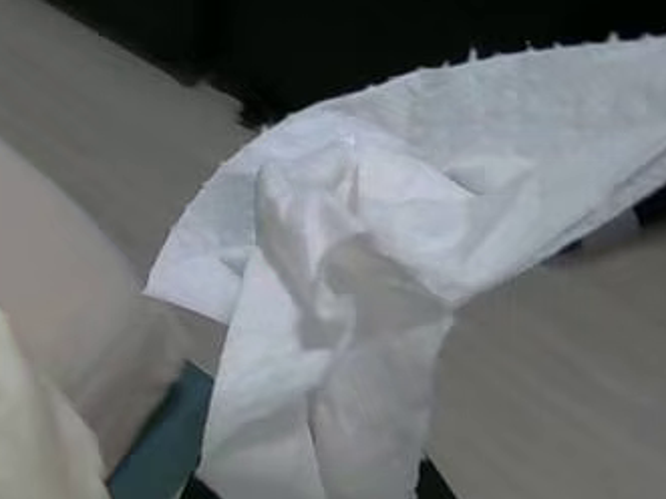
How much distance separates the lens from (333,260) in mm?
81

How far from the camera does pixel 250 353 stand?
0.249ft

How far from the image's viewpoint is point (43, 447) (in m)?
0.436

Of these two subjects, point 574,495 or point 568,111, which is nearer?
point 568,111

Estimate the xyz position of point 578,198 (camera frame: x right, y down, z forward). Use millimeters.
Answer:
(24, -5, 85)

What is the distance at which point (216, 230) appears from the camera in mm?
101

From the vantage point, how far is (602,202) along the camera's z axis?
8.5 cm

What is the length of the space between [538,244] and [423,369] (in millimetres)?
22

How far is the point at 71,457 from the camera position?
45.3cm

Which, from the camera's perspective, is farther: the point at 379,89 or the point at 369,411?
the point at 379,89

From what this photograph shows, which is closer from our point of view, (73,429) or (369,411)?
(369,411)

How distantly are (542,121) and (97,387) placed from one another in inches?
18.09

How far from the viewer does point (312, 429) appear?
0.072 meters

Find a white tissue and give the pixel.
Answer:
(389, 244)

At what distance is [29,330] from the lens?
1.604 feet

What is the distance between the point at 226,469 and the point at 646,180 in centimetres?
4.9

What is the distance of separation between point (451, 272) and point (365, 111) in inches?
1.10

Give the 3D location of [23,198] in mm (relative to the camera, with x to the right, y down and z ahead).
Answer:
(-227, -37, 572)
